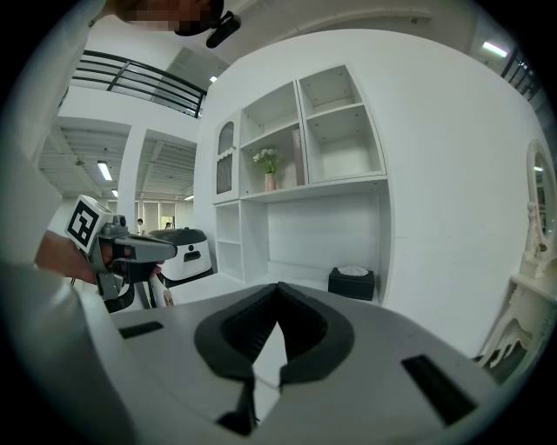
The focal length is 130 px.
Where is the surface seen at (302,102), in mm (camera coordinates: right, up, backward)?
(115, 561, -490)

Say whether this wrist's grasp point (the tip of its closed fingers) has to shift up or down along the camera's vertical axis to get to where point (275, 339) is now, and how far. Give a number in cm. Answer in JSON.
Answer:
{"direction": "down", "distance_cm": 32.6}

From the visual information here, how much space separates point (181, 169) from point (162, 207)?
2712 mm

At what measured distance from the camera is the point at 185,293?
577 mm

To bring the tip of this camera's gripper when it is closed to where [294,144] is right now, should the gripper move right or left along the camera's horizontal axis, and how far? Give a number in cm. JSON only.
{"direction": "right", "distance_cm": 8.0}

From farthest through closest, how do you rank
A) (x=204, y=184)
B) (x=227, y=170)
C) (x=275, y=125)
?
1. (x=204, y=184)
2. (x=275, y=125)
3. (x=227, y=170)

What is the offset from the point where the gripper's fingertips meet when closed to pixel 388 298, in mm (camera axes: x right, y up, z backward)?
(401, -225, -238)

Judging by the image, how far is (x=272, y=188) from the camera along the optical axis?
723 mm

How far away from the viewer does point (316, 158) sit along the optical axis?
0.567 meters

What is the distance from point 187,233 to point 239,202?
2.241 ft

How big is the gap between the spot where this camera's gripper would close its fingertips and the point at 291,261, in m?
0.748

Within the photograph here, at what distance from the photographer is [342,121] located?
0.473 metres

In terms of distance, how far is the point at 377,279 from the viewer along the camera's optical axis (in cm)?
51.5

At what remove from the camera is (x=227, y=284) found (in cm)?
71.1

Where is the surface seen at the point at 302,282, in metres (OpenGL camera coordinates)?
(0.142, -0.356, -0.716)

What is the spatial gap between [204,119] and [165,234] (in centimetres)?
177.3

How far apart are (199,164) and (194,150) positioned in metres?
0.524

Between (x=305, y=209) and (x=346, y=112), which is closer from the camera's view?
(x=346, y=112)

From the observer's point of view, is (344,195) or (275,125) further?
(275,125)

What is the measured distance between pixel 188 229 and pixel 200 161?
1003mm

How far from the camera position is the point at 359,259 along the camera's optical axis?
59.7 centimetres

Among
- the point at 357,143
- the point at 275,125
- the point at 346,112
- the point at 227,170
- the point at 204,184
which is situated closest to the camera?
the point at 346,112

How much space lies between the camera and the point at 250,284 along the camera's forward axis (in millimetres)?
720

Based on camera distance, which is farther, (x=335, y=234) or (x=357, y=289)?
(x=335, y=234)

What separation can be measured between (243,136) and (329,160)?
543mm

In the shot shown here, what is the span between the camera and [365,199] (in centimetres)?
57.7

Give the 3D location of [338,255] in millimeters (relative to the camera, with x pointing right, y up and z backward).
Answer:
(327, -189, -657)
